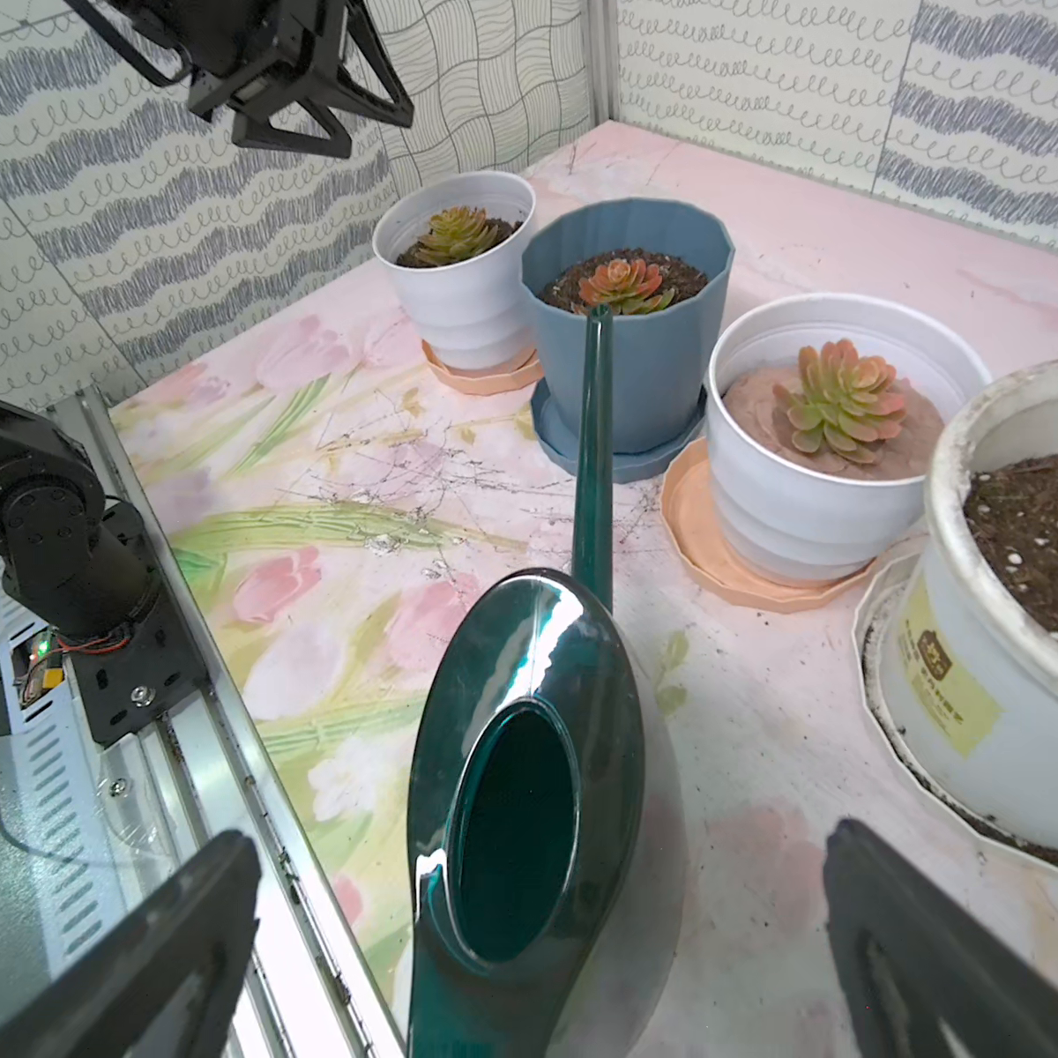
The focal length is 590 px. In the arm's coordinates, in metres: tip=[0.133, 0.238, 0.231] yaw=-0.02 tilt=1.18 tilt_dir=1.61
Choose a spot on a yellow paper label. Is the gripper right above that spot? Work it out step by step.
Yellow paper label: at (960, 707)
Where the gripper would land: (577, 939)
Gap right in the image: about 0.155 m
Gap up in the image: about 0.080 m
Image right, in the arm's axes = (cos(yaw), sin(yaw)) = (cos(-0.02), sin(-0.02)) = (1.000, -0.020)
Image up, in the arm's axes = (-sin(yaw), cos(yaw)) = (0.020, 1.000)
Move = gap right * image right + gap up * image up = 0.155 * (1.000, -0.020) + 0.080 * (0.020, 1.000) = (0.157, 0.077) m
Goal = tip + move = (0.133, 0.238) + (0.157, 0.077) = (0.290, 0.315) m
Length of the move = sqrt(0.157^2 + 0.077^2) = 0.175 m
Lined up (within 0.02 m)? 0.175 >= 0.02, so no
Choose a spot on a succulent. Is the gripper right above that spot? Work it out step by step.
Succulent: at (843, 409)
Where the gripper would land: (577, 939)
Gap right in the image: about 0.139 m
Gap up in the image: about 0.207 m
Image right, in the arm's axes = (cos(yaw), sin(yaw)) = (cos(-0.02), sin(-0.02)) = (1.000, -0.020)
Image up, in the arm's axes = (-sin(yaw), cos(yaw)) = (0.020, 1.000)
Move = gap right * image right + gap up * image up = 0.139 * (1.000, -0.020) + 0.207 * (0.020, 1.000) = (0.143, 0.204) m
Goal = tip + move = (0.133, 0.238) + (0.143, 0.204) = (0.276, 0.442) m
Length of the move = sqrt(0.143^2 + 0.204^2) = 0.249 m
Lined up (within 0.02 m)? 0.249 >= 0.02, so no
